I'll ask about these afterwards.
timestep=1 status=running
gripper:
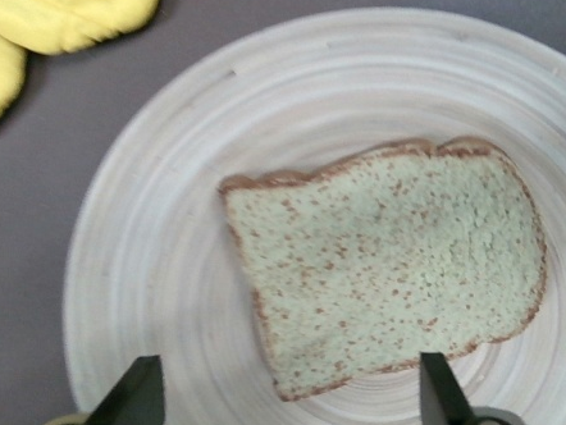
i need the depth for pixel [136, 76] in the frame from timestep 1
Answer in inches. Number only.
10.3

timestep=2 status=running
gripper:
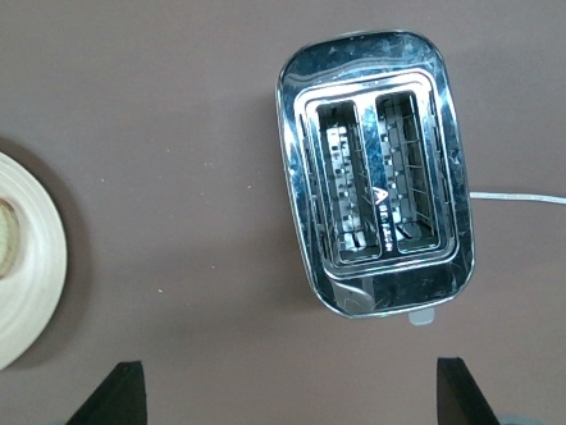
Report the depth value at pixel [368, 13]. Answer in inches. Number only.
22.8

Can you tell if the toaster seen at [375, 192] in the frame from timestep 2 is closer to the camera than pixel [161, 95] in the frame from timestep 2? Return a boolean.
true

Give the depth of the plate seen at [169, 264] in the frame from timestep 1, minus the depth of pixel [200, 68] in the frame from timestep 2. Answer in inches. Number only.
-14.1

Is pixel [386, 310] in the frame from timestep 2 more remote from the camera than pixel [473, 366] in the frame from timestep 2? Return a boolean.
false

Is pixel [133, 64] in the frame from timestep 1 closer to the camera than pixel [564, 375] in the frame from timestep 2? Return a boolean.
true

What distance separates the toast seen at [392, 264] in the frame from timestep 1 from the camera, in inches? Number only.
9.2

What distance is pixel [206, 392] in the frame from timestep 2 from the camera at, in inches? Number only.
25.5

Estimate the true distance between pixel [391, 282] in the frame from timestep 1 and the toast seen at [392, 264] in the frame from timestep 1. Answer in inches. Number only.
0.4

